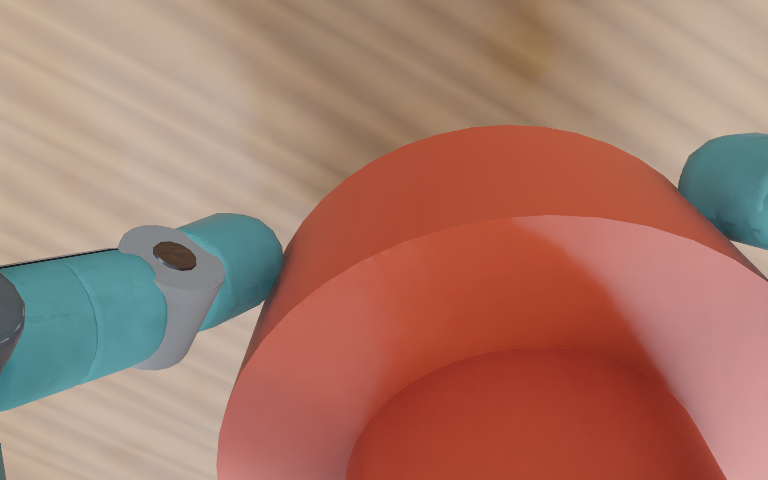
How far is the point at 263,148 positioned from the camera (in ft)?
0.781

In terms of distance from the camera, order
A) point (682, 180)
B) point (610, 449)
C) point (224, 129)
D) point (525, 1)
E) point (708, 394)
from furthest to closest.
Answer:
point (224, 129)
point (525, 1)
point (682, 180)
point (708, 394)
point (610, 449)

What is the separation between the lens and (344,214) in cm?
13.6

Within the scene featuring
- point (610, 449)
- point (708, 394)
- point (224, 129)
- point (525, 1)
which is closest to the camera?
point (610, 449)

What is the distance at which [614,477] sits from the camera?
90 millimetres

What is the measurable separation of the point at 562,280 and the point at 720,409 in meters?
0.041

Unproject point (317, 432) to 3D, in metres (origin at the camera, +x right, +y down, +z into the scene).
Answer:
(-0.012, 0.036, 0.126)

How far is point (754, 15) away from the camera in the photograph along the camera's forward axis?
0.214 m

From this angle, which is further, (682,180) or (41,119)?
(41,119)

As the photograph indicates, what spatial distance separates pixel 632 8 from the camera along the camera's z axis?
214 millimetres

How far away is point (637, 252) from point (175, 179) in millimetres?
180

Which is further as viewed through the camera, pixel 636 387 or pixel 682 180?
pixel 682 180

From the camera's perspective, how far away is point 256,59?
225 millimetres

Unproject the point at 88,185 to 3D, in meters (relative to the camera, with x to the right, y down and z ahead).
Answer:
(-0.108, -0.020, 0.246)

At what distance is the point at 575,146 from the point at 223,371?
191 millimetres

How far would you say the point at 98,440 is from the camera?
0.299m

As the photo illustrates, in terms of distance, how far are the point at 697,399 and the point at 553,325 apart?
3.1 centimetres

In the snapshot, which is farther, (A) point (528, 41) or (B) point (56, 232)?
(B) point (56, 232)

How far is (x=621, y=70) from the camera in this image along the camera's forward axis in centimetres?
22.3

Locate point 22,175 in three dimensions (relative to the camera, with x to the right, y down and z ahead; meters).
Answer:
(-0.131, -0.023, 0.245)

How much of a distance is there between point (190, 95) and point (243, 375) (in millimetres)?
138

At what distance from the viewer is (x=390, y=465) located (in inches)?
4.22

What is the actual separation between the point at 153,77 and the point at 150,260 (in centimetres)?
12.9
